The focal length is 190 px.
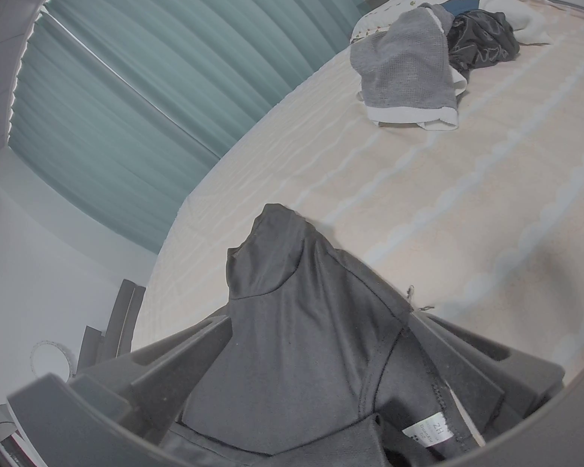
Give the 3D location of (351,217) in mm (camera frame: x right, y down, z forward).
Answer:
(67, -18, 214)

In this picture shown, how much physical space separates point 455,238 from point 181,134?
68.86 inches

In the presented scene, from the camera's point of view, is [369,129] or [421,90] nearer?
[421,90]

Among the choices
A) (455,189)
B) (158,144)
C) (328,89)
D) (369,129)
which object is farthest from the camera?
(158,144)

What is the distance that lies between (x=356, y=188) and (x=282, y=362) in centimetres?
21.3

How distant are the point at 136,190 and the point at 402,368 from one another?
7.500 feet

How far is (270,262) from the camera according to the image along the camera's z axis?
267 mm

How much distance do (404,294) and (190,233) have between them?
2.484 ft

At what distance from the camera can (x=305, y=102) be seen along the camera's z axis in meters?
0.600

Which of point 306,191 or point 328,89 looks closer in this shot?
point 306,191

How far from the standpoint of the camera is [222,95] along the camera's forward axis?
1.165 m

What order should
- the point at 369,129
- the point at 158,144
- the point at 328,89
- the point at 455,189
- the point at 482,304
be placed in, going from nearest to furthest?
the point at 482,304
the point at 455,189
the point at 369,129
the point at 328,89
the point at 158,144

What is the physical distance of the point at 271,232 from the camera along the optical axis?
298 mm

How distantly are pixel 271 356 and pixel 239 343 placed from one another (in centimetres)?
6.2

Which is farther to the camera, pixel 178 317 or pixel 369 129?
pixel 178 317

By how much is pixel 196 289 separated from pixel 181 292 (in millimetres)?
104

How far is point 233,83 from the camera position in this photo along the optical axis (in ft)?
3.657

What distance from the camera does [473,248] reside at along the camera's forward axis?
112mm

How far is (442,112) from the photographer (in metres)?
0.164

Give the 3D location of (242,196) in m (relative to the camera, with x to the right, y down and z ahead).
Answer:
(-0.130, -0.095, 0.500)

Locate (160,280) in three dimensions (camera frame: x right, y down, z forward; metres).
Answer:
(-0.587, 0.209, 0.780)

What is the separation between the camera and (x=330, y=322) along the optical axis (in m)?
0.163

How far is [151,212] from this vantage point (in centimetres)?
185.2
